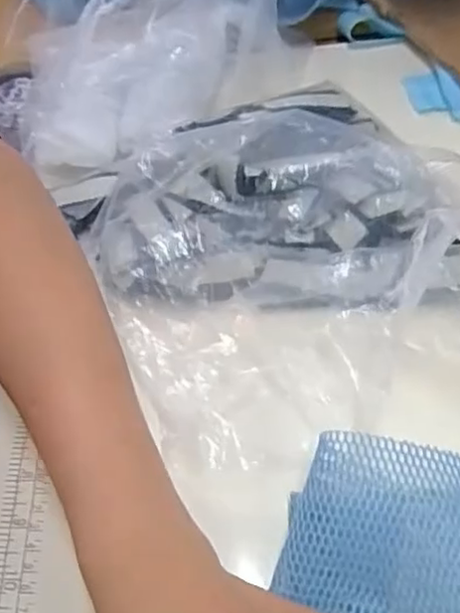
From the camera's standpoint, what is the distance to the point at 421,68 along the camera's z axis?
535 mm

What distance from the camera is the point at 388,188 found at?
40.3 cm

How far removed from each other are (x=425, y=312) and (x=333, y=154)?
0.127m

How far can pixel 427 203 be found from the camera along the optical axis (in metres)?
0.389

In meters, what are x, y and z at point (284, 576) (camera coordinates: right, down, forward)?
(0.023, 0.117, 0.270)

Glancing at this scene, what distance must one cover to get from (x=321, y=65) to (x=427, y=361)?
0.298 meters

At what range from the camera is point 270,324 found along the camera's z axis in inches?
14.73

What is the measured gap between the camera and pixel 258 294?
1.259ft

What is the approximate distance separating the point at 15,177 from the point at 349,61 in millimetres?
335

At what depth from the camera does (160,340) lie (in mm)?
351

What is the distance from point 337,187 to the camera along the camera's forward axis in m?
0.407

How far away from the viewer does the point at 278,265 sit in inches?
15.47

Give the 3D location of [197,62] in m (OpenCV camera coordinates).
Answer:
(-0.029, -0.190, 0.537)

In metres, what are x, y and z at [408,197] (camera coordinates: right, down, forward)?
(0.100, -0.060, 0.394)

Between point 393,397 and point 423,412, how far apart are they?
0.017 metres

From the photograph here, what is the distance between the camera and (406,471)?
27.9 cm

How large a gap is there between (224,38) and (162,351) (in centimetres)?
28.9
